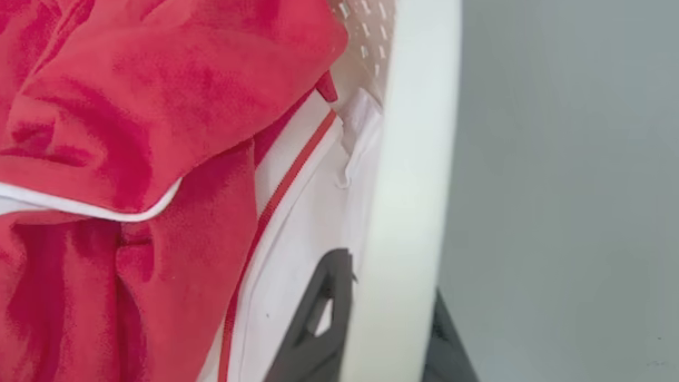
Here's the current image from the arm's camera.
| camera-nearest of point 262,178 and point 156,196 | point 156,196 |
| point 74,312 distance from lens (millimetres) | 160 |
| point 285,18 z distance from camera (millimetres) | 172 |
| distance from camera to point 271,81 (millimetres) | 161 |
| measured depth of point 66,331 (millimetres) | 162 |
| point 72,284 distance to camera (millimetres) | 158 |
